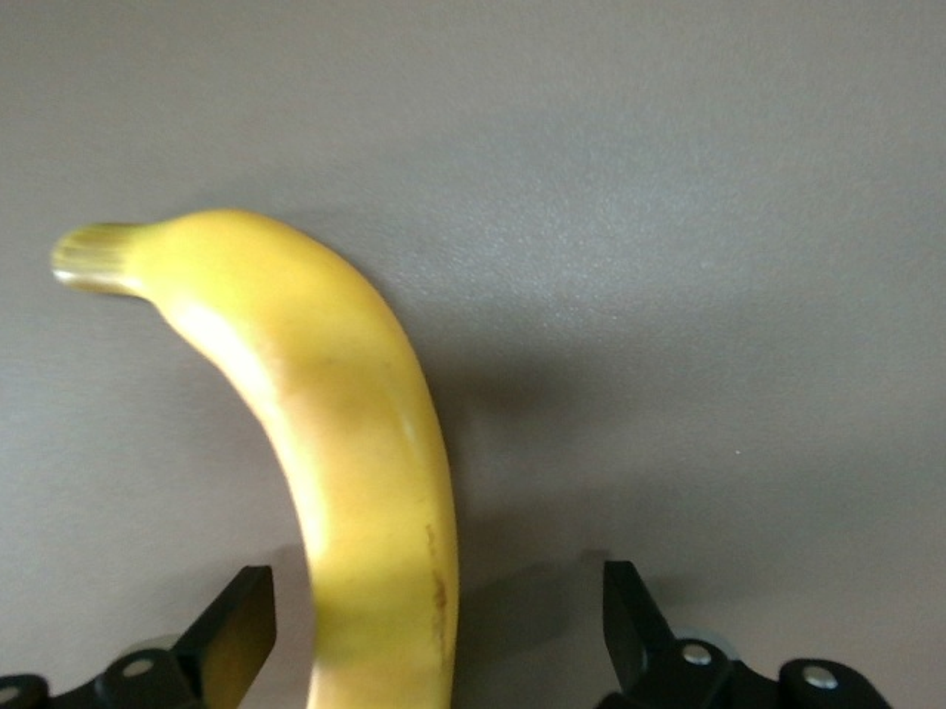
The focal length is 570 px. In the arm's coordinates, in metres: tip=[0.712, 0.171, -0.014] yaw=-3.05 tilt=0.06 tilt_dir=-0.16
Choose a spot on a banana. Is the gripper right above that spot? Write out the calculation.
Banana: pixel (293, 325)
Where the gripper would land: (441, 577)
Gap right in the picture ≈ -0.025 m
Gap up in the picture ≈ 0.074 m
Picture right, in the arm's axes = (cos(yaw), sin(yaw)) = (cos(-3.05), sin(-3.05)) = (-0.996, -0.091)
Picture up, in the arm's axes = (-sin(yaw), cos(yaw)) = (0.091, -0.996)
Move = gap right × picture right + gap up × picture up = -0.025 × (-0.996, -0.091) + 0.074 × (0.091, -0.996) = (0.032, -0.071) m
New position = tip + move = (0.712, 0.171) + (0.032, -0.071) = (0.744, 0.100) m
Distance to move = √(0.032² + (-0.071)²) = 0.078 m
Lined up (within 0.02 m)? 0.078 ≥ 0.02, so no
